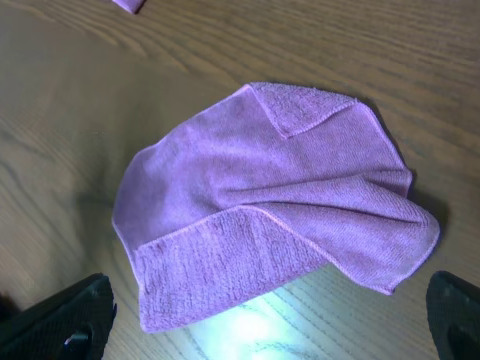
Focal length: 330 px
- Check whether the purple cloth at pixel (262, 195) sits less than 43 centimetres away from the jaw tips. (Y/N)
- Y
